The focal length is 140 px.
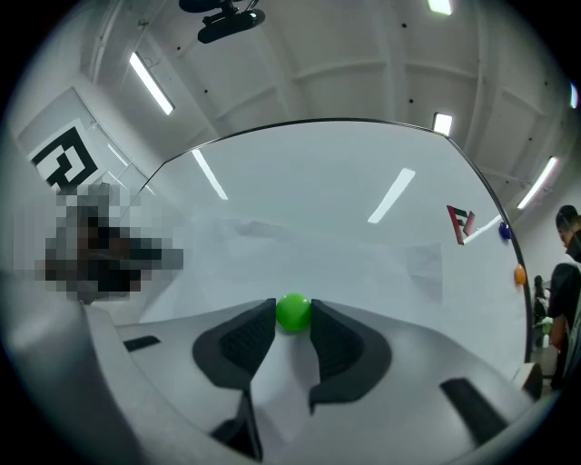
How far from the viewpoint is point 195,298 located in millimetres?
127

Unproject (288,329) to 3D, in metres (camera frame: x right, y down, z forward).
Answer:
(-0.004, 0.086, 0.107)

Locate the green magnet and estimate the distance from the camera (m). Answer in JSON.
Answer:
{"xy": [292, 311], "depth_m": 0.106}

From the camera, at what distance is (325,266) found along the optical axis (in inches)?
4.76

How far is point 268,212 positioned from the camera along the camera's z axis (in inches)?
6.68

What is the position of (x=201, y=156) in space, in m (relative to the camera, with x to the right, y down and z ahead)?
(-0.304, -0.251, 0.374)

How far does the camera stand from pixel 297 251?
0.134m

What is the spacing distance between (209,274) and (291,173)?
18.1 centimetres

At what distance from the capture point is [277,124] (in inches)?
14.35

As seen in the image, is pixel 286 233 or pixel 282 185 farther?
pixel 282 185

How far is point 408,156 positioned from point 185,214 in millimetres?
413

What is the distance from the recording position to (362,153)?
0.664 feet

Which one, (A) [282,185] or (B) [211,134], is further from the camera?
(B) [211,134]

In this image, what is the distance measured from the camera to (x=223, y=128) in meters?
2.308

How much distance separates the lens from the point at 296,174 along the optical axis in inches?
7.84

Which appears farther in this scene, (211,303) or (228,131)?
(228,131)

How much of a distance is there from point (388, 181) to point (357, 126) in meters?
0.219

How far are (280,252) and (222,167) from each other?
0.259m
